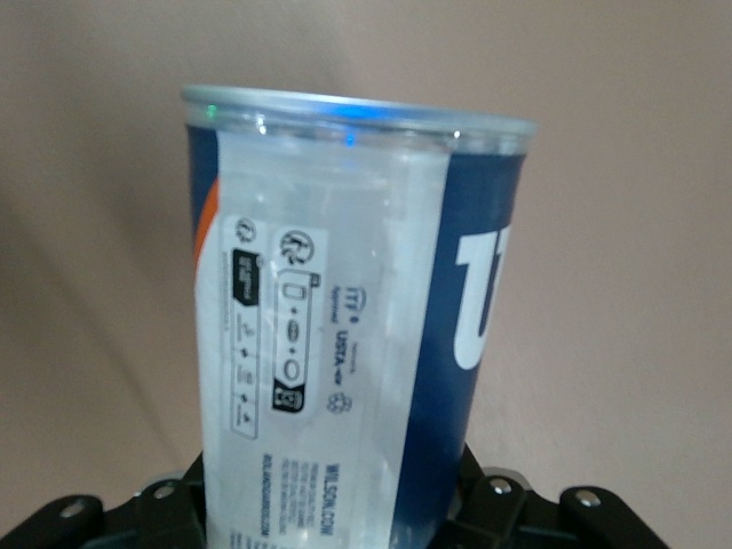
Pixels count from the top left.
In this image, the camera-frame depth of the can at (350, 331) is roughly 0.089 meters.
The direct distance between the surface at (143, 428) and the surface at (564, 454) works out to 0.249 meters.
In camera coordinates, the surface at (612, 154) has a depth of 0.243 meters.
